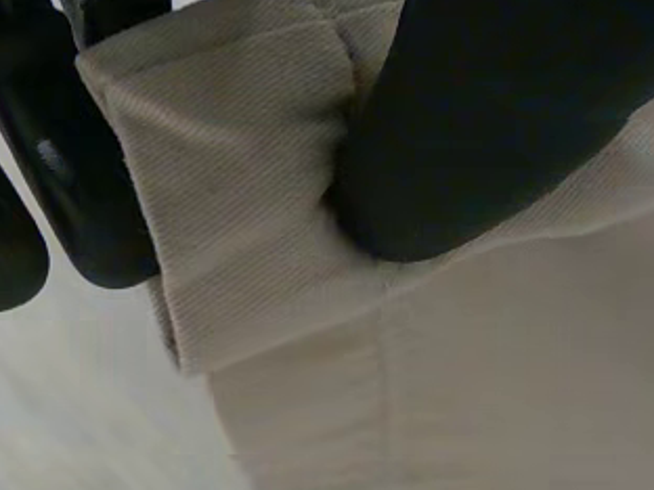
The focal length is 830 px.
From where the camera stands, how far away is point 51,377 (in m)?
0.536

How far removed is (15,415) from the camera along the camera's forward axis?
0.523 metres

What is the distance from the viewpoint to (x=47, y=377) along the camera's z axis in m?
0.535

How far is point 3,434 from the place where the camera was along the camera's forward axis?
517mm

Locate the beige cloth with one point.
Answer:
[487,350]

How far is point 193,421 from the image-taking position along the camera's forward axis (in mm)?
542

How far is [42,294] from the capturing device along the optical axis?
21.83 inches

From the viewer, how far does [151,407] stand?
54.1 centimetres
